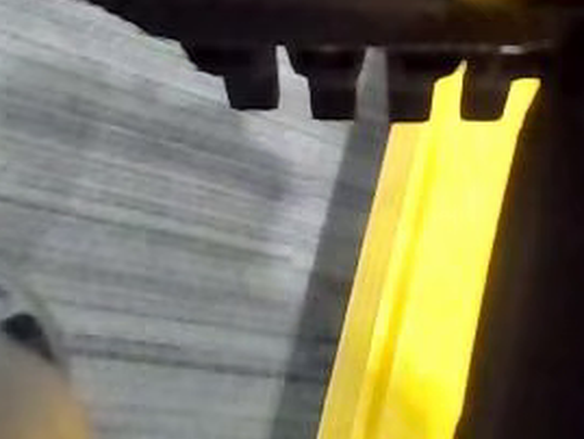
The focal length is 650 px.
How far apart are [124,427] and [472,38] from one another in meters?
0.621

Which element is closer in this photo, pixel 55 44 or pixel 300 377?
pixel 55 44

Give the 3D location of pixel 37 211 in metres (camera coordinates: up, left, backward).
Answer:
(0.007, 0.214, -0.596)

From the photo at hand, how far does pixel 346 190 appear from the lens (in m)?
0.703

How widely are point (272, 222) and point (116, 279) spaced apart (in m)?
0.154

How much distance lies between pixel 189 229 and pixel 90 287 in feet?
0.325

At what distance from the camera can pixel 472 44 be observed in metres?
0.067

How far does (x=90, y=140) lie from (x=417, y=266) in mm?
318

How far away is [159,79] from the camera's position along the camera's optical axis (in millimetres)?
629

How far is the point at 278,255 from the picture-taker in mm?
678

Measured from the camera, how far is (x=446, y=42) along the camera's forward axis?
6.8cm

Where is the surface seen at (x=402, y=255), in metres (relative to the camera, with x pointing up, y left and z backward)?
(-0.028, -0.085, -0.490)

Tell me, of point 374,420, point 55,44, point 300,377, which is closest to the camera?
point 374,420

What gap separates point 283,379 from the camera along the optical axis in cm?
68.3

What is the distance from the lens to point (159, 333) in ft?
2.091

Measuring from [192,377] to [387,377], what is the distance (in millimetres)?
232

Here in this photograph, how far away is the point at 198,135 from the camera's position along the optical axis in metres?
0.643

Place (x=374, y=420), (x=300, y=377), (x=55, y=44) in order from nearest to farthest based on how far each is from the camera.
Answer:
(x=374, y=420) → (x=55, y=44) → (x=300, y=377)

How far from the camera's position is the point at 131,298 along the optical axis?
627 millimetres

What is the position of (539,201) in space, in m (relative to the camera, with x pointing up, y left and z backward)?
(0.002, -0.025, -0.062)

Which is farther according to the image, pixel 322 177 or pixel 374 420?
pixel 322 177

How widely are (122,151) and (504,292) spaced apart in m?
0.584

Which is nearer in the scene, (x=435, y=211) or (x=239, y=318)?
(x=435, y=211)
